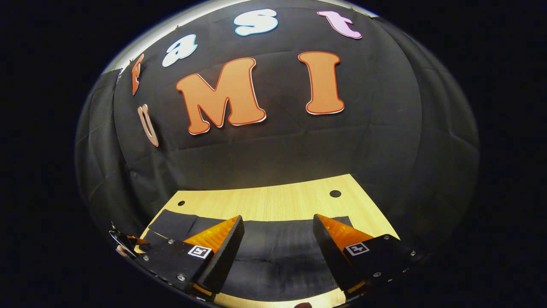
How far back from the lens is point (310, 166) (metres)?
0.64 m
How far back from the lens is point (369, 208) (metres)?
0.42 m
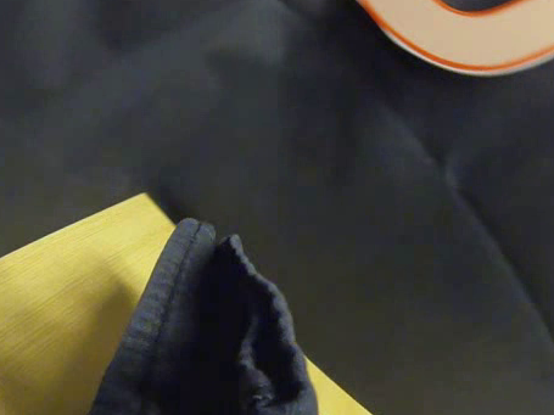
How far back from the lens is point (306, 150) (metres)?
0.48 m
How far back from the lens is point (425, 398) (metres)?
0.52 m
